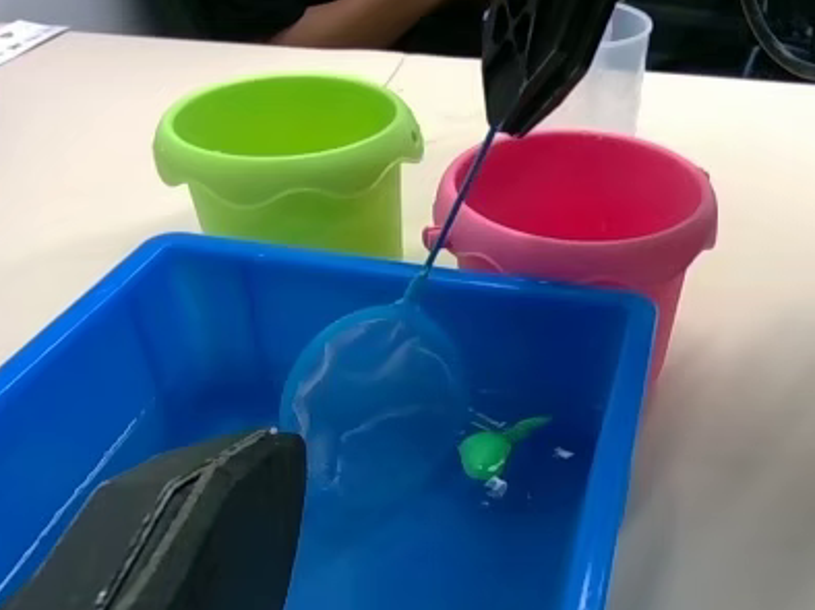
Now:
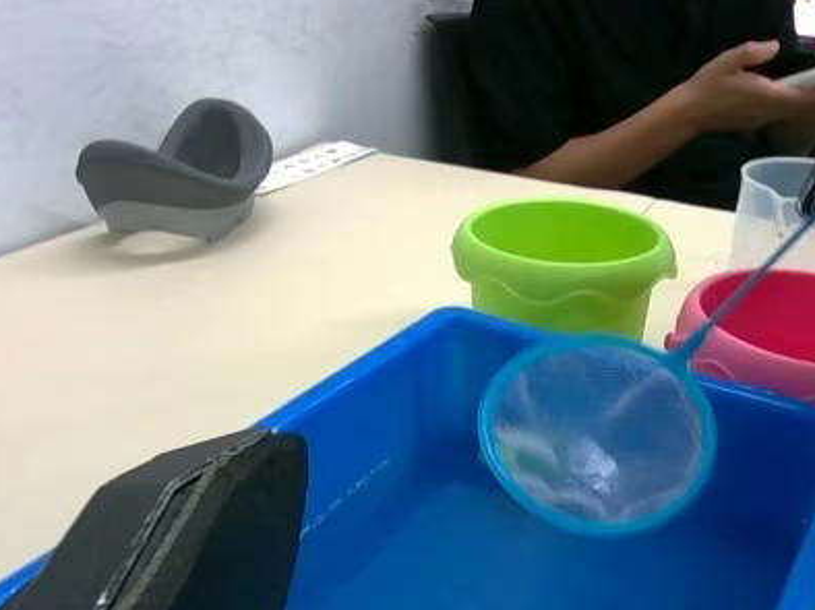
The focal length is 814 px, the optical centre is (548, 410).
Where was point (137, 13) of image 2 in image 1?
out of view
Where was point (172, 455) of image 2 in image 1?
on the gripper
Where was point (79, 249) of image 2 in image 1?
out of view
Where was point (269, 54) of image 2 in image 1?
out of view
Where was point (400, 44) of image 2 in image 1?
out of view
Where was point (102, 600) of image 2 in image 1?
on the gripper
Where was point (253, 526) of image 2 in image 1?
on the gripper
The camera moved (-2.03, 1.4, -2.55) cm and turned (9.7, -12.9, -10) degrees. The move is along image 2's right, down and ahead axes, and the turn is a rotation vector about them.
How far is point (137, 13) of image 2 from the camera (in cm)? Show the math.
In image 1: out of view, so can't triangulate
Estimated depth ≈ 68.9 cm
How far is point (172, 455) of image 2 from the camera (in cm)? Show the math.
In image 1: it moves with the camera, so can't triangulate
Estimated depth ≈ 7.7 cm
